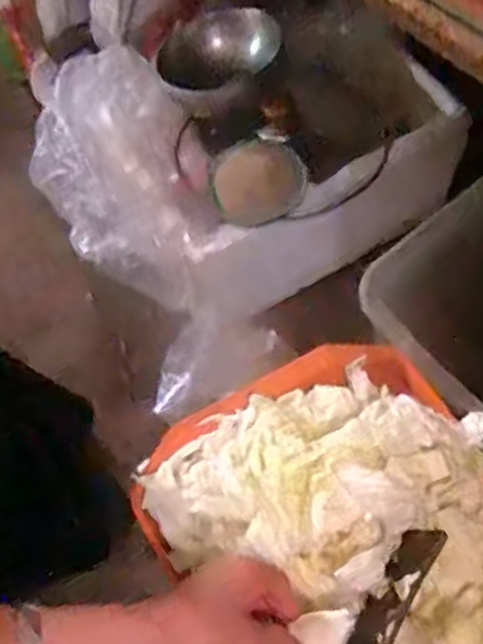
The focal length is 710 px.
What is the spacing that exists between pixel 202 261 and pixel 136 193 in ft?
0.329

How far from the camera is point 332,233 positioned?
85.7cm

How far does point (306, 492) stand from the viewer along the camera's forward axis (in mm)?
543

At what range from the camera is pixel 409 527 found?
57.0cm

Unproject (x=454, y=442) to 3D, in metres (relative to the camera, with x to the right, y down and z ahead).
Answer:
(0.189, 0.108, 0.618)

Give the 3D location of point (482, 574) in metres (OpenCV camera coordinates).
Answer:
(0.194, 0.204, 0.552)

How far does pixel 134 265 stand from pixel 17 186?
0.444 m

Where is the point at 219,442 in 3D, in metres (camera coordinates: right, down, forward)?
(-0.018, 0.106, 0.624)

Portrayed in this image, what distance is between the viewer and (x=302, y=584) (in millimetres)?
535

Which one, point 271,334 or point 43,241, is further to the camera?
point 43,241

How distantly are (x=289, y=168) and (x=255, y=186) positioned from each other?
0.043 metres

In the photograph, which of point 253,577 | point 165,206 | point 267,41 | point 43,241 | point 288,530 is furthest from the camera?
point 43,241

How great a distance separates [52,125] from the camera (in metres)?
0.801

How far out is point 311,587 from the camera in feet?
1.754

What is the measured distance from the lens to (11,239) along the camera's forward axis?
1.110 metres

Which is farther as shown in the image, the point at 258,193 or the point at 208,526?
the point at 258,193

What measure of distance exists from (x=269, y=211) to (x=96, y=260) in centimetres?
19.4

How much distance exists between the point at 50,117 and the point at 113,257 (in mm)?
172

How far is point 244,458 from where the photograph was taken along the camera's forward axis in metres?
0.597

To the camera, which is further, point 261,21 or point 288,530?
point 261,21

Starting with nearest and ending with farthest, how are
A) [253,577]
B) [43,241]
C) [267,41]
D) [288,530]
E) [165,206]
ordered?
[253,577], [288,530], [165,206], [267,41], [43,241]

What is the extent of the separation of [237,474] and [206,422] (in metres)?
0.074

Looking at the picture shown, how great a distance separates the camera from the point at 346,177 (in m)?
0.841
